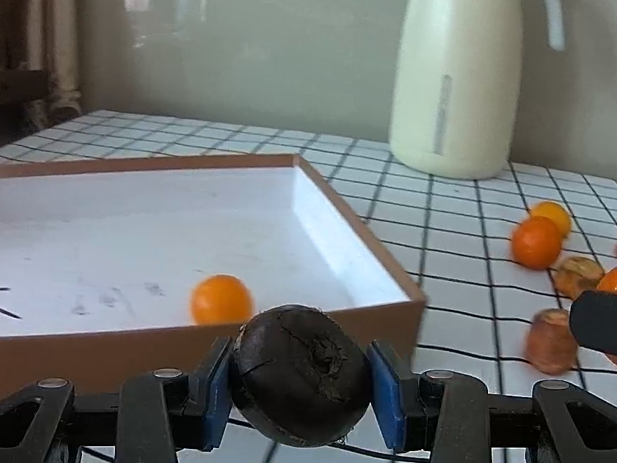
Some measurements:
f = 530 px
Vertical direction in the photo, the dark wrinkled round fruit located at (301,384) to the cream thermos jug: up.
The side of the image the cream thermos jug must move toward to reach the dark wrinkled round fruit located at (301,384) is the left.
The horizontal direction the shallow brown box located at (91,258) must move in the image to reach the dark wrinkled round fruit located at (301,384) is right.
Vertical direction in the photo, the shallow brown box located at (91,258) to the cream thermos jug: up.
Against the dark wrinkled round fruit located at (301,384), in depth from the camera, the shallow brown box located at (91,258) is farther.
